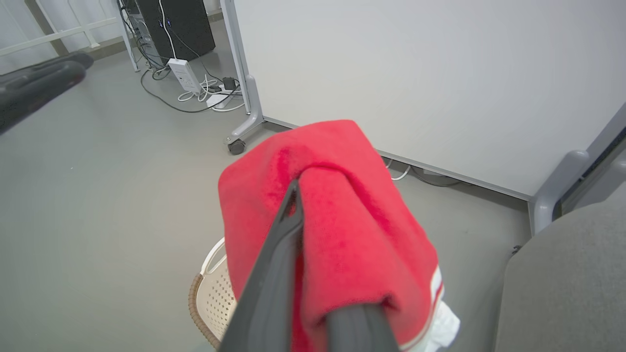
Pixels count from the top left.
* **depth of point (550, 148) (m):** 0.520
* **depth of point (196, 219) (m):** 0.720
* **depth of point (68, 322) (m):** 0.523
